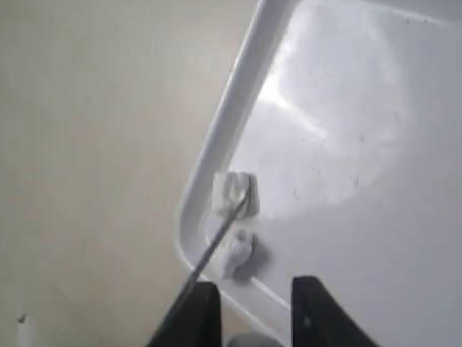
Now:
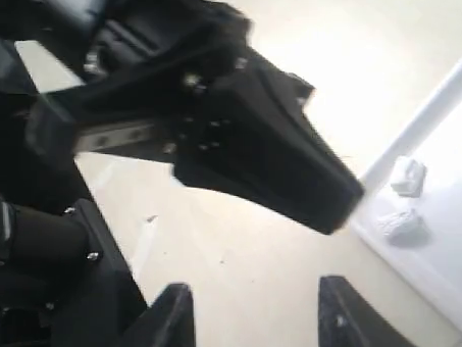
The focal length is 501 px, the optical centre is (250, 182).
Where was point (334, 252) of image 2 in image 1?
hidden
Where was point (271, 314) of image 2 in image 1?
out of view
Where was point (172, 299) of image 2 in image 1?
on the gripper
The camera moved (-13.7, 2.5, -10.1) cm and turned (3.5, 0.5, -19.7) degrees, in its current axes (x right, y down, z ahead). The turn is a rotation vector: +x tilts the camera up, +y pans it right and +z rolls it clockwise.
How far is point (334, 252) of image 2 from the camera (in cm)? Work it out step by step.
Same point in image 1: hidden, so can't triangulate
Estimated depth ≈ 40.3 cm
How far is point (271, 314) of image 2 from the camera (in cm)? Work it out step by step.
Same point in image 1: out of view, so can't triangulate
Estimated depth ≈ 41.7 cm
